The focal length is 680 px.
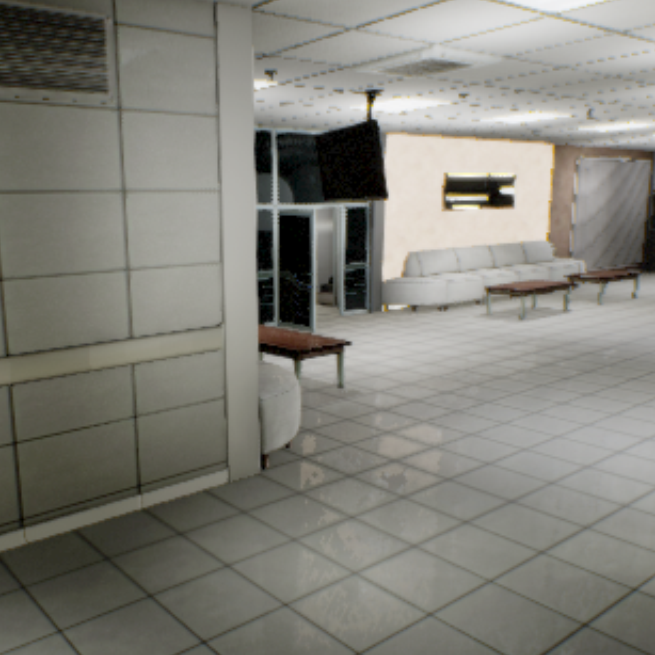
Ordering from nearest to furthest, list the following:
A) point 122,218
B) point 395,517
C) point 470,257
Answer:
point 122,218, point 395,517, point 470,257

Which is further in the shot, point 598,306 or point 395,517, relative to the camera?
point 598,306

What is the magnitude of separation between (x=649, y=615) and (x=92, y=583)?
2800 millimetres

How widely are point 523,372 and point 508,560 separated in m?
4.80

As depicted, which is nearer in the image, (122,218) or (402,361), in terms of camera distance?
(122,218)

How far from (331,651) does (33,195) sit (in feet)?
9.46

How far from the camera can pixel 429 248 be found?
1438 cm

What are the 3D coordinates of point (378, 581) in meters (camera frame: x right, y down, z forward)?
(0.25, 1.37, 3.70)

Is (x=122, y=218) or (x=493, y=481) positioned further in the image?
(x=493, y=481)

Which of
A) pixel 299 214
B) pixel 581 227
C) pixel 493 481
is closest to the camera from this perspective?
pixel 493 481

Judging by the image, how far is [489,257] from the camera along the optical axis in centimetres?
1538

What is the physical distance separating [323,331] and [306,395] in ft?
13.0

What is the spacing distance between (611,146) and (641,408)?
1278 cm

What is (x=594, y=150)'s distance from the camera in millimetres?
18386

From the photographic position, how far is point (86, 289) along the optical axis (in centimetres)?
403

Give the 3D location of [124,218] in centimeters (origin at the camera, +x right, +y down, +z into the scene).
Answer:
(-129, -68, 416)

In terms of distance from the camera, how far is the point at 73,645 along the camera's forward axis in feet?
9.80

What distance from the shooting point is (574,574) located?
3.88 meters

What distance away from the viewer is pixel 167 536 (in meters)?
4.09

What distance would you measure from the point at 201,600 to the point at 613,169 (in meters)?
18.1

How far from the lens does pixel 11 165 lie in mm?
3632

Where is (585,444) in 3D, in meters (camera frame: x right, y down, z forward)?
(2.07, 0.99, 6.01)

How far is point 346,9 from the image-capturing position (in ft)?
15.7
